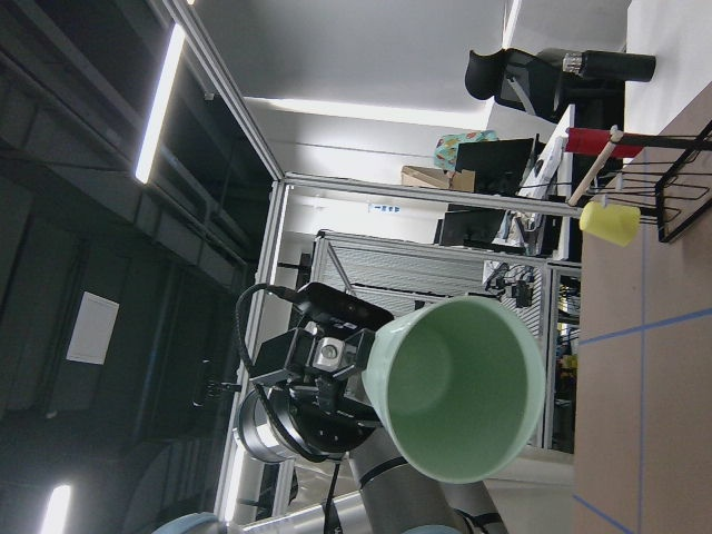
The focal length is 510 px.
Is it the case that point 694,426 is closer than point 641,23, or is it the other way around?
point 694,426

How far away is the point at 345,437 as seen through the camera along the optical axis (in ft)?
1.231

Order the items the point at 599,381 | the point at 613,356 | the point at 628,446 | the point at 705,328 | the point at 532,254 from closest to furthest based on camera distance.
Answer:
the point at 705,328
the point at 628,446
the point at 613,356
the point at 599,381
the point at 532,254

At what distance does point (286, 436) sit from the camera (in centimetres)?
37.2

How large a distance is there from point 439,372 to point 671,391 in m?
0.791

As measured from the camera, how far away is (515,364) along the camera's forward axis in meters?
0.248

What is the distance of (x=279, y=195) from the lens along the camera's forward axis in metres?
1.613

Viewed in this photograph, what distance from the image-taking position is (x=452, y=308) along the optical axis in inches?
9.91

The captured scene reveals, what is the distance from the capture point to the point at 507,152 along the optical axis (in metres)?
2.246

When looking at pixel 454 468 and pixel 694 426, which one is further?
pixel 694 426

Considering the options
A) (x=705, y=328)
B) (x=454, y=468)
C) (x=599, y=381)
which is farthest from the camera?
(x=599, y=381)

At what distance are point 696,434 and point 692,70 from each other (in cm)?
82.4

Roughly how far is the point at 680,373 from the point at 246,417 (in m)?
0.763

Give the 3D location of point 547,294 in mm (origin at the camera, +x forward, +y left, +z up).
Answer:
(2020, -754, -115)

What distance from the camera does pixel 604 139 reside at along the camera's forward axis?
4.251ft

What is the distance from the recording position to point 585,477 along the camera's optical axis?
1.255m

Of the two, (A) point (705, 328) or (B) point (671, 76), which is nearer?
(A) point (705, 328)

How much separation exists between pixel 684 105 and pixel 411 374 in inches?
47.93

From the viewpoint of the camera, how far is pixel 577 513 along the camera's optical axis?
4.182 ft

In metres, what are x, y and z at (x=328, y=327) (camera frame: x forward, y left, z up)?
(0.452, 0.024, -0.055)

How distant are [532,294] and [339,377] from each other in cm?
202.4

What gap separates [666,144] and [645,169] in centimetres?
33.3

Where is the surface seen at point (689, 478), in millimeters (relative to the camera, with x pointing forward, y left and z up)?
(808, -528, -339)
